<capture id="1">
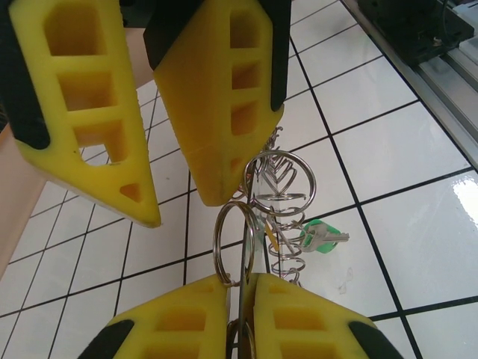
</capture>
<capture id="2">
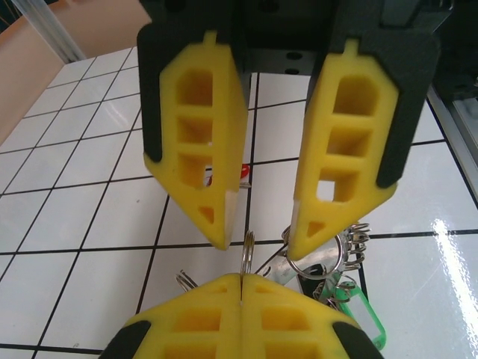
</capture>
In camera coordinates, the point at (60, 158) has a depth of 47.0 cm.
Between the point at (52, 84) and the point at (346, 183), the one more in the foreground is the point at (346, 183).
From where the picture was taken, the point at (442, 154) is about 28.2 cm away.
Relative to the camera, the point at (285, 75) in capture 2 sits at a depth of 43.0 cm.
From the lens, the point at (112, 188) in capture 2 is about 38.9 cm away.
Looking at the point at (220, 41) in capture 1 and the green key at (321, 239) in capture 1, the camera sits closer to the point at (220, 41) in capture 1.
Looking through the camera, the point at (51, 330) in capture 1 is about 38.5 cm away.
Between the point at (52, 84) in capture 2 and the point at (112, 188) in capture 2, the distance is 43.9 cm.
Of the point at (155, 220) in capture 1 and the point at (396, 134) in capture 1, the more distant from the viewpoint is the point at (396, 134) in capture 1.
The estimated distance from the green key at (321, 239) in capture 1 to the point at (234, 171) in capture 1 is 18.6 cm.
